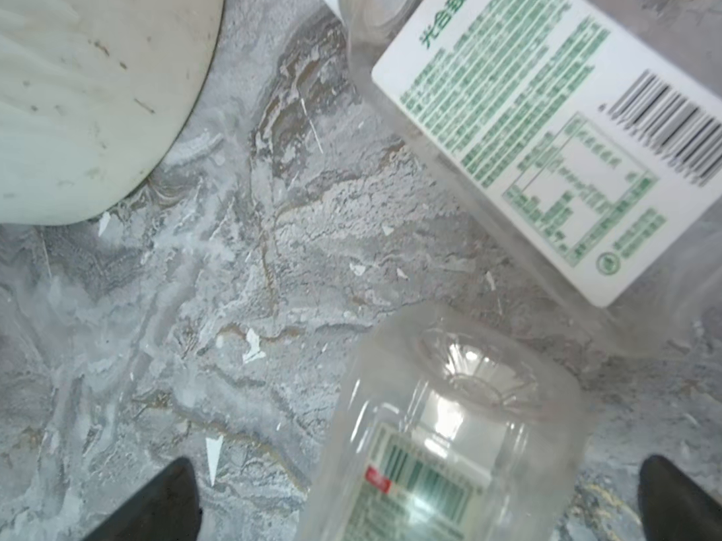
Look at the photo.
From where this photo was taken, how far away is point (37, 146) in mm? Format: JSON
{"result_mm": 191}
Point (10, 359): less than 200 millimeters from camera? Format: JSON
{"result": false}
Report the depth value at point (217, 253). Answer in mm. Format: JSON
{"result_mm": 217}
Distance between point (182, 253) and point (10, 359) please
Answer in mm. Format: JSON
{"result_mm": 142}
Is distance camera to point (182, 253) smaller than 360 millimeters? Format: JSON
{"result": true}
